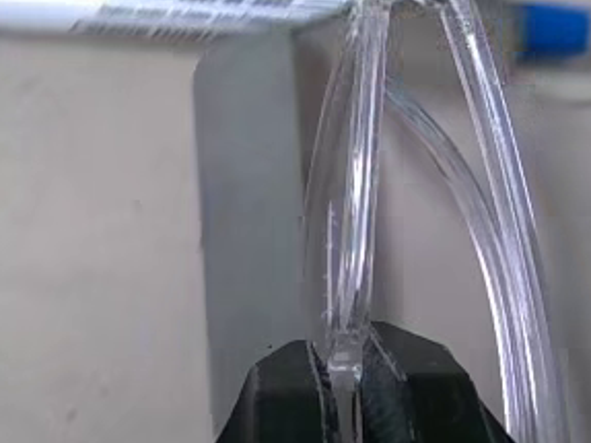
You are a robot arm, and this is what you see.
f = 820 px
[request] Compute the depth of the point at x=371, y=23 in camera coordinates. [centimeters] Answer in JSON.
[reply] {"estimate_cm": 14.5}
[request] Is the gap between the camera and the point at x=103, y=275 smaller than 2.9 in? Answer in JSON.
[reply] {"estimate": false}
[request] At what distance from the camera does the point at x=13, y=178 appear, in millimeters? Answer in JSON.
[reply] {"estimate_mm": 147}
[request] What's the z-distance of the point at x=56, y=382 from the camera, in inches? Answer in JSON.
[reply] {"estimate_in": 5.1}
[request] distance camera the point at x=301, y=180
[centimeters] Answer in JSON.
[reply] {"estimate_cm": 13.2}
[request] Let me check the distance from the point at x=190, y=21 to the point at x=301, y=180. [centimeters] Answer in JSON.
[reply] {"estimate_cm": 5.1}
